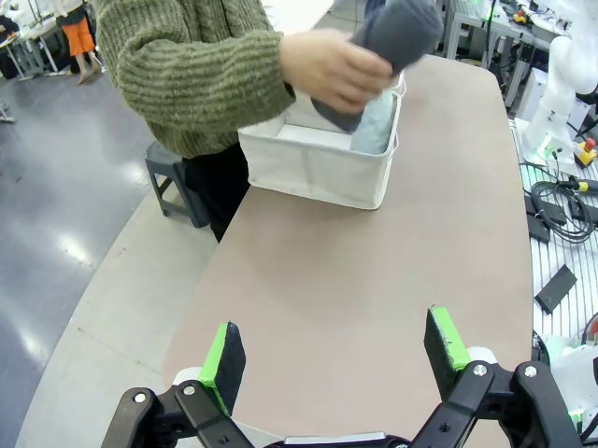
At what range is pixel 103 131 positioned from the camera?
2351 millimetres

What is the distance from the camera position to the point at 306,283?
0.56 meters

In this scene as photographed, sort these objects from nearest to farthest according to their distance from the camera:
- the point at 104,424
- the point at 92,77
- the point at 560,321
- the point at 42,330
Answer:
the point at 560,321 → the point at 104,424 → the point at 42,330 → the point at 92,77

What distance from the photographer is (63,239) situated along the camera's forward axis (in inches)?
68.63

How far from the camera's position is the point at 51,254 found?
1682 millimetres

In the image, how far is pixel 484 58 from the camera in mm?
2200

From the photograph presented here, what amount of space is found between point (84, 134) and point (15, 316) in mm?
1588

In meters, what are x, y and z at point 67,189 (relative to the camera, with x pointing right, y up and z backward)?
(-1.617, 0.273, -1.999)

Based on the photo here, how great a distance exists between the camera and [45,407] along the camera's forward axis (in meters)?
1.16

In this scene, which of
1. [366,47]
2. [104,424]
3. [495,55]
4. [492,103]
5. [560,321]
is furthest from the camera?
[495,55]

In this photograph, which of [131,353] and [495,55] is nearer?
[131,353]

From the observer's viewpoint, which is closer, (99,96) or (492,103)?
(492,103)

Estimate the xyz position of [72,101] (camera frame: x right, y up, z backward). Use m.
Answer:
(-2.295, 1.291, -2.755)

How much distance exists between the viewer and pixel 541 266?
699 millimetres

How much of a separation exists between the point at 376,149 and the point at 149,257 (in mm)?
1403

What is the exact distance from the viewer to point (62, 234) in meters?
1.76

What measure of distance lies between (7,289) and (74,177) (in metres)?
0.94

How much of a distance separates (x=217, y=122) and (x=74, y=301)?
5.353 feet

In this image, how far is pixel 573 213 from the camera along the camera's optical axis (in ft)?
2.54

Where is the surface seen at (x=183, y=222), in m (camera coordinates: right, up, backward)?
(-0.611, 0.027, -1.754)

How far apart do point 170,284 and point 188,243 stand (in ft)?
0.79

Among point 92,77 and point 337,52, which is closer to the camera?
point 337,52

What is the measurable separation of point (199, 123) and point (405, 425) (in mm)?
511
